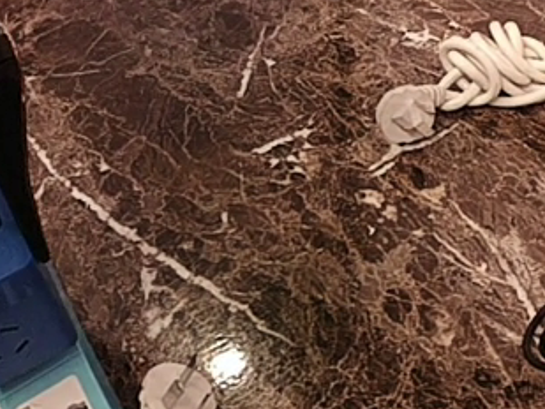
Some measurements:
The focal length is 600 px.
Estimate the camera's range to the surface at 16,334. In centimetres, please. Return JSON. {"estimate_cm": 21.8}
Can you tell how far the surface at 231,386 is from the camera? In centimetres, please. Return JSON. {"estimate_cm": 27.3}
From this vantage point, how far off is the surface at 291,108? In centimetres, please. Return JSON. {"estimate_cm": 39.2}
I need the actual distance from the surface at 238,353 to the surface at 355,318, not the on-screen one. In centimetres, please. Return JSON. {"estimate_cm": 5.9}
whats closer to the camera the surface at 82,76 or the surface at 238,353
Return JSON. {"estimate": "surface at 238,353"}
